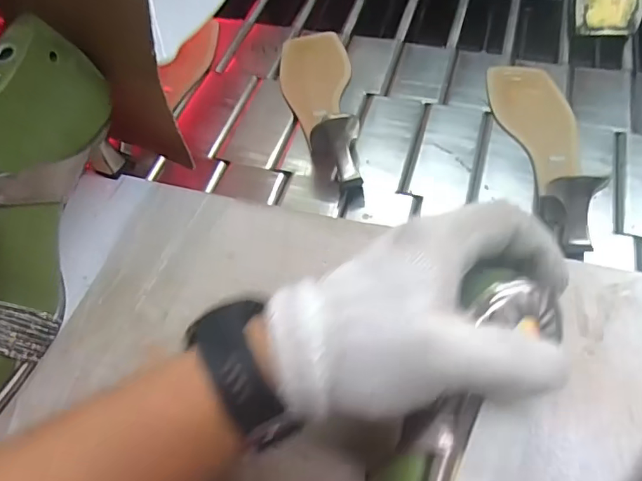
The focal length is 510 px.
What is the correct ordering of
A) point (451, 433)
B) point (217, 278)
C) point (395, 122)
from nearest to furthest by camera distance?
point (451, 433), point (217, 278), point (395, 122)

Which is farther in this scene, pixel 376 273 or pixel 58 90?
pixel 58 90

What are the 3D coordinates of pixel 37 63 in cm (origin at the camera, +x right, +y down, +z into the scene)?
(-17.5, -11.0, 32.3)

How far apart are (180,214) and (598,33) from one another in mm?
507

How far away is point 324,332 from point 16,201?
0.23 m

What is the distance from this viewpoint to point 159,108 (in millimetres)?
394

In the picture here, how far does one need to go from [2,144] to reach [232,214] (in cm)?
15.6

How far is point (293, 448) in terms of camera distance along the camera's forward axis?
0.30m

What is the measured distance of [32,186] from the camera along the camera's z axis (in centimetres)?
32.7

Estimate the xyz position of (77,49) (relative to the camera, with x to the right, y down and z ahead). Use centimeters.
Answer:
(-16.8, -13.2, 35.9)

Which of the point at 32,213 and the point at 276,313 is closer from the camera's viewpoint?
the point at 276,313

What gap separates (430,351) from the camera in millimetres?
198

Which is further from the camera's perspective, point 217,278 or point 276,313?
point 217,278

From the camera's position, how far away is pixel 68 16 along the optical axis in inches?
14.08

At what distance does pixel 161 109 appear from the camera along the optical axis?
1.302ft

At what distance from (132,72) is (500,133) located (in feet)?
1.12

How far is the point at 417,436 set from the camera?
0.741ft

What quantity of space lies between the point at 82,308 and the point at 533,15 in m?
0.93

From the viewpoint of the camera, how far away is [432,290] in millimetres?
212

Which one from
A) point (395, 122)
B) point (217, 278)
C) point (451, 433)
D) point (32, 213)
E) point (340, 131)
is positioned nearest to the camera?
point (451, 433)

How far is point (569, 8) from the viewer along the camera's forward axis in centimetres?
58.0

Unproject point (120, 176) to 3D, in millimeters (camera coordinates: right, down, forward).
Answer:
(-170, -54, 441)

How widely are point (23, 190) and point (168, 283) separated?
0.11 meters
